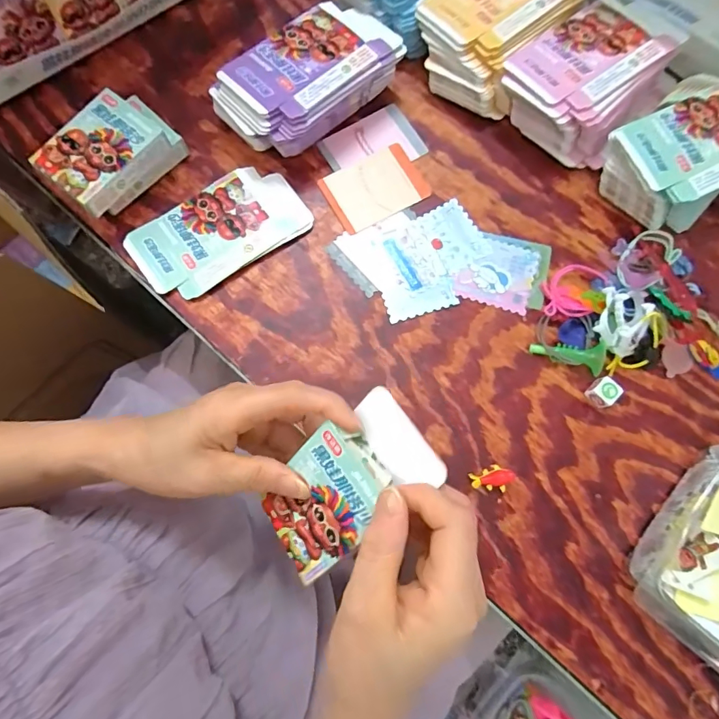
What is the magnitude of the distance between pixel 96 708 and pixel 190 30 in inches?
21.80

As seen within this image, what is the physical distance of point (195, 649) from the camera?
0.247 metres

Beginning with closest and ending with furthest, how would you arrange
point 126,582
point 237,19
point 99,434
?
point 126,582, point 99,434, point 237,19

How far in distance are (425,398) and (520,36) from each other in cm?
33.7

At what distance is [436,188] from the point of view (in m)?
0.428

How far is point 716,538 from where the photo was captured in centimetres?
31.6

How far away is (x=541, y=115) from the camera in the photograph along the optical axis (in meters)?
0.407

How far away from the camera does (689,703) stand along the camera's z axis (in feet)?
1.067

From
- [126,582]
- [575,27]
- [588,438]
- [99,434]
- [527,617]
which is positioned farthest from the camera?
[575,27]

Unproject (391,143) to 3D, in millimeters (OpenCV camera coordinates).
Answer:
(30, -205, 437)

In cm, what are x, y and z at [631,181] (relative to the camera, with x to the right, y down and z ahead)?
(23.4, -15.3, 39.5)

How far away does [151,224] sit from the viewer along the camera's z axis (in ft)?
1.333

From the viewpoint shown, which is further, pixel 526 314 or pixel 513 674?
pixel 513 674

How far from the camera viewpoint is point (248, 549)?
356 millimetres

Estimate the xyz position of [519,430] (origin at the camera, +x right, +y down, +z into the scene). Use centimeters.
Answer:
(13.4, 6.0, 37.5)

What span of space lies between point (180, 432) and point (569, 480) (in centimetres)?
30.1

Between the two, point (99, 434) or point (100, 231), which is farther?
point (100, 231)

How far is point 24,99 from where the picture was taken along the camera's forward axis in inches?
16.96

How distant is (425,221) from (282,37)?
0.204m

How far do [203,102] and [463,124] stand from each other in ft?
0.828

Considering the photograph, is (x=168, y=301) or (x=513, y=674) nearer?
(x=168, y=301)

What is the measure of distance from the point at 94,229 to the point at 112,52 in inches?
7.77

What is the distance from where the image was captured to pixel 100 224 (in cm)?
40.4
